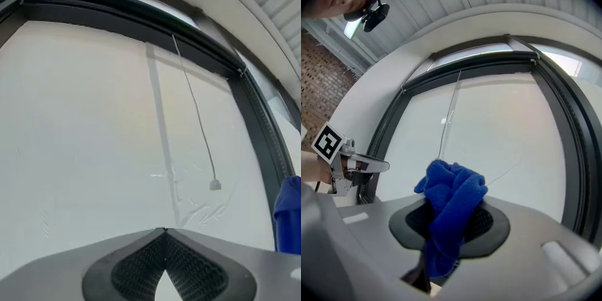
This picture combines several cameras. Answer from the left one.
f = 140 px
Q1. Estimate the distance between the camera and the point at (x=145, y=105).
A1. 12.3 in.

Q2. Given the point at (x=293, y=191) and the point at (x=187, y=105), return the one closer to the camera.
A2. The point at (x=293, y=191).

Q3. Identify the one closer to the camera: the point at (x=175, y=155) or the point at (x=123, y=148).
A3. The point at (x=123, y=148).

Q4. The point at (x=285, y=129) is further than the point at (x=110, y=113) by how much?
A4. 23.4 in.

Q5. Report the point-to-point distance between the point at (x=123, y=148) and the point at (x=293, y=191).
A5. 10.7 in.

